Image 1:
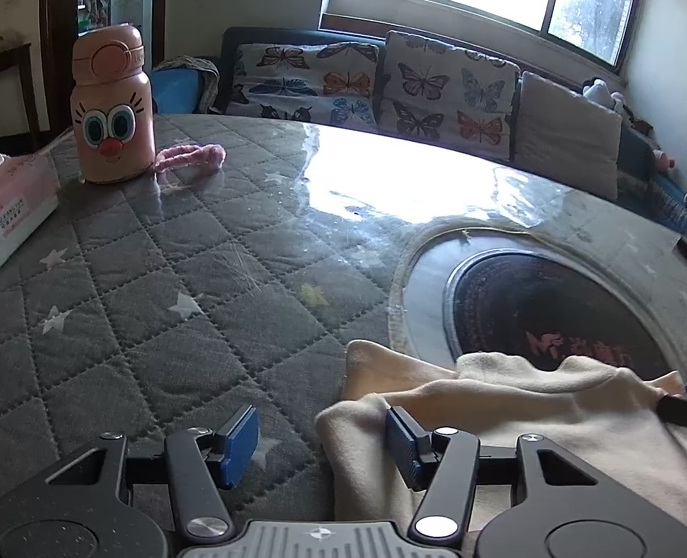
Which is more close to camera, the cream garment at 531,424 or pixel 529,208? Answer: the cream garment at 531,424
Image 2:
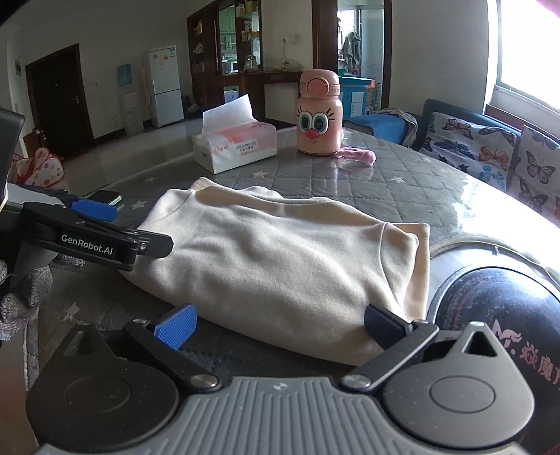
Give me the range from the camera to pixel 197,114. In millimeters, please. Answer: 4273 millimetres
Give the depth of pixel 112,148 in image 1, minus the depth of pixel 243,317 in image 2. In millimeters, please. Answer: 135 millimetres
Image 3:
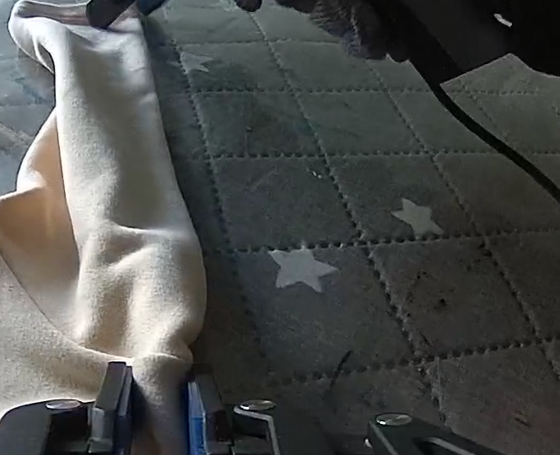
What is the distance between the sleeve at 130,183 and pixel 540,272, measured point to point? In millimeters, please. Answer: 165 millimetres
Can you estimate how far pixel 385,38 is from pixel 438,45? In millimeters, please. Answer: 23 millimetres
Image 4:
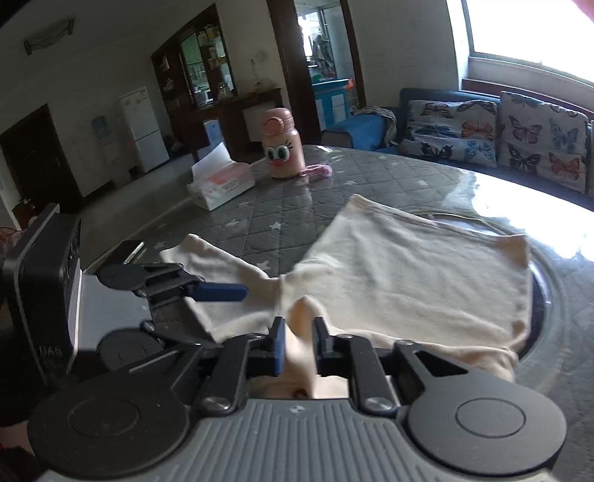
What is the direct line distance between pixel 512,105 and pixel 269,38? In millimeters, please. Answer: 2288 millimetres
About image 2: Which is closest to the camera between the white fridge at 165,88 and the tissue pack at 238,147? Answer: the tissue pack
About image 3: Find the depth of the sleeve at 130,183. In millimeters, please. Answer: 201 millimetres
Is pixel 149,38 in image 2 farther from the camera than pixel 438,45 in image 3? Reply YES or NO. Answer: YES
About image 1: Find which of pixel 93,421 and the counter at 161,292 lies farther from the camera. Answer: the counter at 161,292
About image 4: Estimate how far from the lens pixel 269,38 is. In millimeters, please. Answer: 2132 millimetres
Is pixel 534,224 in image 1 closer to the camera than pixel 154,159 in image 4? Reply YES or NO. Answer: YES
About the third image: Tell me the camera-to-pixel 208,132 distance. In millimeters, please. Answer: 283 millimetres
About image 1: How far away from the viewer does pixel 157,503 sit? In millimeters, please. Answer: 131 millimetres
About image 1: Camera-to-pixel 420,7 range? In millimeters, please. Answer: 1998 millimetres
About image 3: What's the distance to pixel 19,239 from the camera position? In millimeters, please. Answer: 199 millimetres
